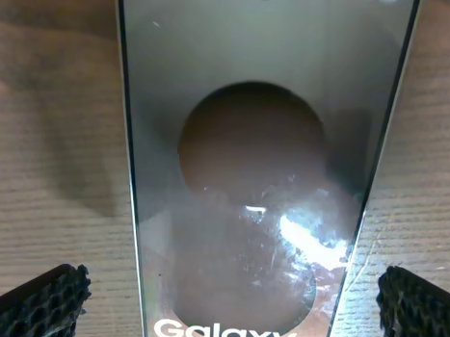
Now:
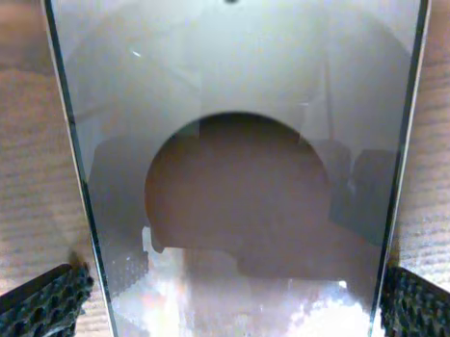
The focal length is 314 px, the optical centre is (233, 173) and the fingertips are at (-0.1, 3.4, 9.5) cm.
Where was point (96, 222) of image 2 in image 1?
[136, 178]
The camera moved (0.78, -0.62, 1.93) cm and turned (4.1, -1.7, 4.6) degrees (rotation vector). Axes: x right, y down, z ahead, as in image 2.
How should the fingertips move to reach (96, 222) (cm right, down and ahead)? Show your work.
Match in image 1: (136, 178)
Lens distortion: small
With the camera's turn undone = (136, 178) rotated by (-4.1, 1.7, -4.6) degrees = (147, 208)
Shift in x = 147 - 96 = 51 px
Pixels from centre = 147 - 233 = -86 px
Depth = (focal length * move right - pixels from centre * move ahead) / shift = (314 * 0.78 - (-86) * 1.93) / 51 = (244.92 - (-165.98)) / 51 = 410.9 / 51 = 8.1 cm
Right of the camera = (x - centre x) * depth / focal length = (96 - 233) * 8.1 / 314 = -3.5 cm
Down from the camera = (y - centre y) * depth / focal length = (222 - 173) * 8.1 / 314 = 1.3 cm
Offset = (right, down, depth) - fingertips = (-3.5, 1.3, 8.1) - (-0.1, 3.4, 9.5) = (-3.4, -2.1, -1.4) cm
Between the fingers? no
